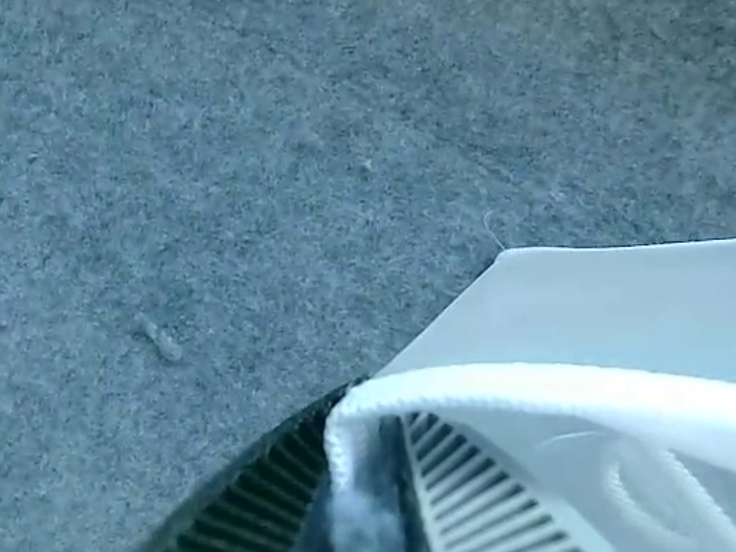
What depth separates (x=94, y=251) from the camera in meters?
0.287

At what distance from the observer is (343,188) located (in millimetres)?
286

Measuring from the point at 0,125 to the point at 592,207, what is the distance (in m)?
0.267

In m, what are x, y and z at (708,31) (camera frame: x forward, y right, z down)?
(0.285, 0.152, -0.109)

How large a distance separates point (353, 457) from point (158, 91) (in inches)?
9.18

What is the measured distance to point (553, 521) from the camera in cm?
8.6

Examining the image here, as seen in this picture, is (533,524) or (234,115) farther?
(234,115)

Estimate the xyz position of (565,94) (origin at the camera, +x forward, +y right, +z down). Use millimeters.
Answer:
(286, 88, -81)

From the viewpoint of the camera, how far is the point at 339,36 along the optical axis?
0.291 metres

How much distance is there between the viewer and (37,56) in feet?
0.983

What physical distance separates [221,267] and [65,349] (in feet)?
0.249

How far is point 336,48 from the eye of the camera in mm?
291

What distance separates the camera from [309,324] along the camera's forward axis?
280mm

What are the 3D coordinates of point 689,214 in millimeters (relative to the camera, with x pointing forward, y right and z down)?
(281, 142, -27)

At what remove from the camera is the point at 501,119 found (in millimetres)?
286

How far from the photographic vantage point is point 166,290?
0.284 metres

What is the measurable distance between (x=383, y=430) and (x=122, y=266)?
0.207 meters

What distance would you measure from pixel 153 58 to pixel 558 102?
7.15 inches

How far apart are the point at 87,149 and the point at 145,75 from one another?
0.042 meters

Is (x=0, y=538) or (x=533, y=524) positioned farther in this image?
(x=0, y=538)
